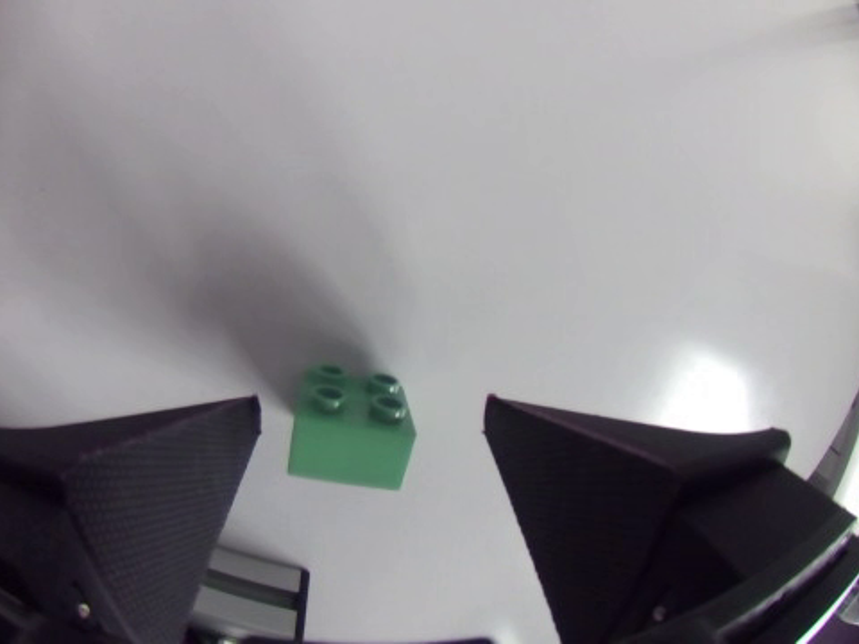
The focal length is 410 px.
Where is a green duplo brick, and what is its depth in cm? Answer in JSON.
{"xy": [351, 426], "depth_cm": 9.8}
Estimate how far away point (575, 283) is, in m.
0.127
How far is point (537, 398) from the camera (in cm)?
13.6
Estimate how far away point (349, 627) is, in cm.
16.3
